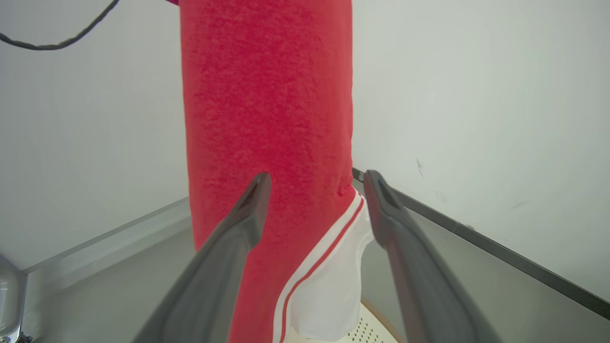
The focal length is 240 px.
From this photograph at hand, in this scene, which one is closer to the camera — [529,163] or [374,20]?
[529,163]

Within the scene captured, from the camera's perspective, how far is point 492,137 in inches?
22.51

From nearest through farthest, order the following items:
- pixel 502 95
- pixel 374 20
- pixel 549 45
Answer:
pixel 549 45, pixel 502 95, pixel 374 20

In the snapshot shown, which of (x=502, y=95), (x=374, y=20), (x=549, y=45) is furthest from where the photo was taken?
(x=374, y=20)

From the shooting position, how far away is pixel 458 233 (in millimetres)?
728

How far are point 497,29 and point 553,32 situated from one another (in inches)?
4.07

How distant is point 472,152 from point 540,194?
0.178 meters

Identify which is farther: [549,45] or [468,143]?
[468,143]

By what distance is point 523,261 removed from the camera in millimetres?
605

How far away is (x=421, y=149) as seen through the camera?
737 millimetres

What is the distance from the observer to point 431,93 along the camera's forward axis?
65.6 cm

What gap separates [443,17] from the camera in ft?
1.837

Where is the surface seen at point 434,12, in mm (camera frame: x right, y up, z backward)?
(321, 449, -570)

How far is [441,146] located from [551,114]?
25.0 centimetres

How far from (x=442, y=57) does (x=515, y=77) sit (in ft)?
0.589

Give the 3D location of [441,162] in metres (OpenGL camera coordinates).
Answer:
(0.404, 0.082, -0.698)

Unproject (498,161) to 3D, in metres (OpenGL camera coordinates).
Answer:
(0.484, 0.070, -0.577)

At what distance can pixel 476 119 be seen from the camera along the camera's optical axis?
0.587m

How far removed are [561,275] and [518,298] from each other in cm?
14.0

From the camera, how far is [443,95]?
63.1 cm

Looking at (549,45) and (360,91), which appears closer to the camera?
(549,45)

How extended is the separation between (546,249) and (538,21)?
0.518 meters

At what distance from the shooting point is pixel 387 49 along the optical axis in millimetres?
713
